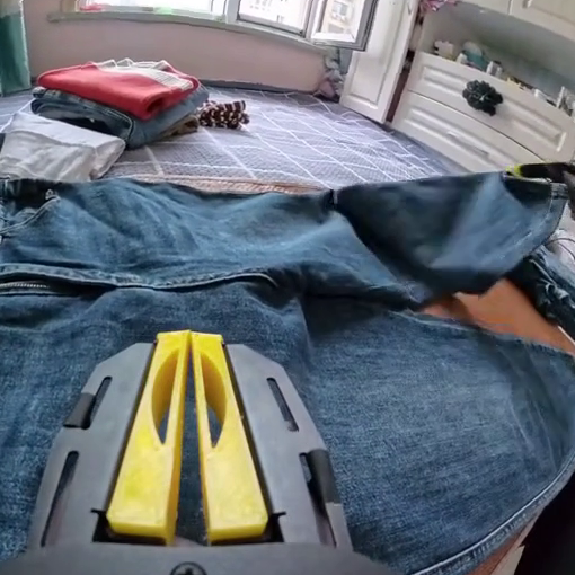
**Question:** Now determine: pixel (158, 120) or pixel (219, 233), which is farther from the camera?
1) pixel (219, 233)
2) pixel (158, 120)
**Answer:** 2)

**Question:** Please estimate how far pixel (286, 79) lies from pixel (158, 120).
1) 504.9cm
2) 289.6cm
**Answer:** 2)

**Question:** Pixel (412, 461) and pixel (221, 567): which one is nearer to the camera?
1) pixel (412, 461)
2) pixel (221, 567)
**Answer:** 2)

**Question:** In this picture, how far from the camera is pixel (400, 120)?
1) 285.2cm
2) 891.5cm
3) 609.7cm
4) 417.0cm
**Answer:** 1)

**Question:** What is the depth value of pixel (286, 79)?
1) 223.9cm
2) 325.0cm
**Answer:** 2)

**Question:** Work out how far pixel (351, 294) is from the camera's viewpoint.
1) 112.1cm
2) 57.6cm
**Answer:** 2)

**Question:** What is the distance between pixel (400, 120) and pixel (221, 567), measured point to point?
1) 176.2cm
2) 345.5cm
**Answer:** 2)

